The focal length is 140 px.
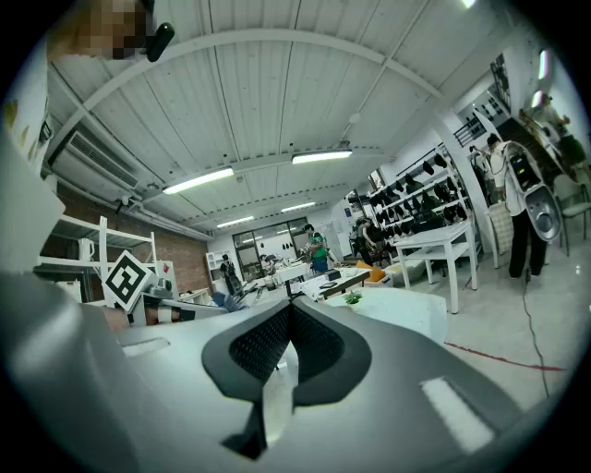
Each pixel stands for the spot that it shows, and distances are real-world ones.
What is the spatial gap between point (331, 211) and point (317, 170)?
2.350 meters

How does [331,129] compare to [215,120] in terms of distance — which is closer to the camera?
[215,120]

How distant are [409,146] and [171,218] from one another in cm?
967.6

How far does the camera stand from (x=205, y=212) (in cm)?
376.5

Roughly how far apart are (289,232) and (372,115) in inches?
162.25

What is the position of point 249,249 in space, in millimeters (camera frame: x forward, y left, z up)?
(4955, 1610, -595)

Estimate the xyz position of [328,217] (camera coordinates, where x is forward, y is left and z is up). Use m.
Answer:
(5.305, -1.332, 0.624)

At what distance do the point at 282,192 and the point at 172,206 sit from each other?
2987 millimetres

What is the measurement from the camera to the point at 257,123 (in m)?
1.567

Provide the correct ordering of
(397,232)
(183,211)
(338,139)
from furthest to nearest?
(183,211)
(397,232)
(338,139)

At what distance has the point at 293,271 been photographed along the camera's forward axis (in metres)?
2.907

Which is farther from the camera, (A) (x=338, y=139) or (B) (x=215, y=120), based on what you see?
(A) (x=338, y=139)

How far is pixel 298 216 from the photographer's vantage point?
16.898 ft

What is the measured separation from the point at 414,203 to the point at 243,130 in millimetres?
3034

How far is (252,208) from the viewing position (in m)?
4.139

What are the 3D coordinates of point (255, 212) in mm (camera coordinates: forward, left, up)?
(4750, 1345, 755)

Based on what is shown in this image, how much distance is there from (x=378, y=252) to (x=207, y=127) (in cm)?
417.5

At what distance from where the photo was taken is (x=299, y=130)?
190.5 centimetres

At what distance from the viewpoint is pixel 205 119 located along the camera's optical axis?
1227 mm

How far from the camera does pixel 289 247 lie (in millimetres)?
4971

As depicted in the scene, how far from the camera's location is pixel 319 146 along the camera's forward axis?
240.1 cm

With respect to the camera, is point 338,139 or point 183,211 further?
point 183,211

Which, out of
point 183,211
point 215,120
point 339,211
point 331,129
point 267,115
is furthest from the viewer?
point 339,211
